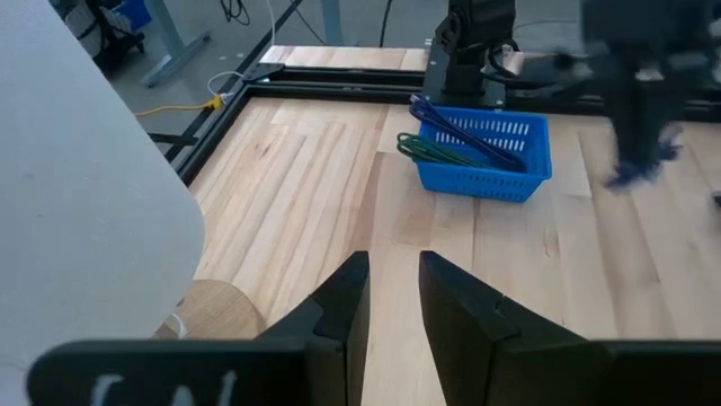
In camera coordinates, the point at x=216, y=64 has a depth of 254.9cm.
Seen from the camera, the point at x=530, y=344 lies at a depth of 5.6cm.
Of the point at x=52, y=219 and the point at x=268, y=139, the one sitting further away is the point at x=268, y=139.
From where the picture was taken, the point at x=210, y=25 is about 287.9cm away.
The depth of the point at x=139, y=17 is 277.5cm.
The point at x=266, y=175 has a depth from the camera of 51.4cm.
